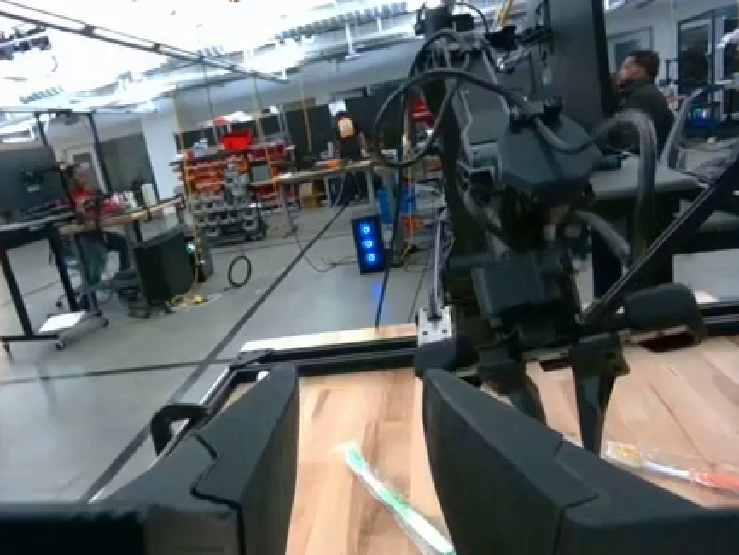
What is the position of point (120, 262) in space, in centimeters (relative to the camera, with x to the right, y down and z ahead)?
(-171.4, -10.7, 363.2)

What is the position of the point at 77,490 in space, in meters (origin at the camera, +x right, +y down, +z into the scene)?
(-1.031, 0.754, 1.822)

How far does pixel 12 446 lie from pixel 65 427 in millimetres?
214

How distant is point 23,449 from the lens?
2.090 meters

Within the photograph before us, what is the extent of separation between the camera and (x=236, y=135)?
459.6 cm

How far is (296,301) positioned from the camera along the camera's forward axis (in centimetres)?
325.7

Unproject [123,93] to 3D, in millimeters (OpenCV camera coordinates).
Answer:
(-2091, -1568, 4521)

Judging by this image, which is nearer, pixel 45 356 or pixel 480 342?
pixel 480 342

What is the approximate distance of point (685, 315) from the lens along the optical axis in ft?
1.147

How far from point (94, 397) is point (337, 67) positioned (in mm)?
3537

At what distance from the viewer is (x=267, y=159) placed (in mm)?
4672

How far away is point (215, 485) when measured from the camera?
0.060 m

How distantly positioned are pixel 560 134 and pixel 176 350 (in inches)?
108.27

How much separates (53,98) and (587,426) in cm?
508.6

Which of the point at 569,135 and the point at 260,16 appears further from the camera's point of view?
the point at 260,16

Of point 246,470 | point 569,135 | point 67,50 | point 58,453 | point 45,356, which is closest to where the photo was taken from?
point 246,470

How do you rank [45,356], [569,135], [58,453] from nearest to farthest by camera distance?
[569,135], [58,453], [45,356]

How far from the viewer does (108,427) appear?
2.184 meters

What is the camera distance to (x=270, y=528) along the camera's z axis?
75mm

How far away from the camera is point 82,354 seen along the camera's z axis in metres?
2.916

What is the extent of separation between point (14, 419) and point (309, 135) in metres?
3.240

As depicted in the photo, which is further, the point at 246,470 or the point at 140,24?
the point at 140,24

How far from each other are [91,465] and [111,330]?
4.557 feet
